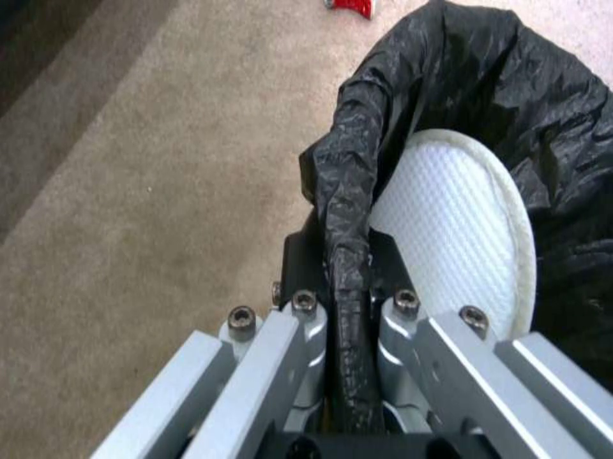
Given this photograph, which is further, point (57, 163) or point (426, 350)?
point (57, 163)

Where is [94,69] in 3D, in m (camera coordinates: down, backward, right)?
(-0.214, -0.553, -0.376)

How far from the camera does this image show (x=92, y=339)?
0.416m

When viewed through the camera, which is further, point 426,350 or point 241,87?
point 241,87

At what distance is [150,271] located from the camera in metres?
0.456

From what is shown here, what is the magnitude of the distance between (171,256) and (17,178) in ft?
0.824

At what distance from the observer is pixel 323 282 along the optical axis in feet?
0.353

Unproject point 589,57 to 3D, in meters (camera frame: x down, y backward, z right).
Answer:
(-0.327, -0.784, 0.720)

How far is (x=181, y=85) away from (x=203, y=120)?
7.3 centimetres

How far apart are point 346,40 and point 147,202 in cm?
47.1

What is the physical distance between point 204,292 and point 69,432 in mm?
199

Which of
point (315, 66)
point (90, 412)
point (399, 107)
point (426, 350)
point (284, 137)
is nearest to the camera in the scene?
point (426, 350)

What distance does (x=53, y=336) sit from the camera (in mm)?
410

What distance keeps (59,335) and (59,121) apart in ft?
0.888

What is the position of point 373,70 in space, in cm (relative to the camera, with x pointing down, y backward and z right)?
(-5.9, -15.3, 3.4)

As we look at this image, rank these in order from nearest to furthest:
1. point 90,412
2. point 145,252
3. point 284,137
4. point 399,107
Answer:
1. point 399,107
2. point 90,412
3. point 145,252
4. point 284,137

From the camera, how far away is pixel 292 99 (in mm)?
599

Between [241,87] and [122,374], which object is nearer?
[122,374]

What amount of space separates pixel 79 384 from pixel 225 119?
37.0 centimetres

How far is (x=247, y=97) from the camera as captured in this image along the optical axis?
58.4cm

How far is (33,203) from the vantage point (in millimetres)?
461

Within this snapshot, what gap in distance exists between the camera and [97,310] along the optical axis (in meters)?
0.428

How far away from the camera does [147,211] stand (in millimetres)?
484
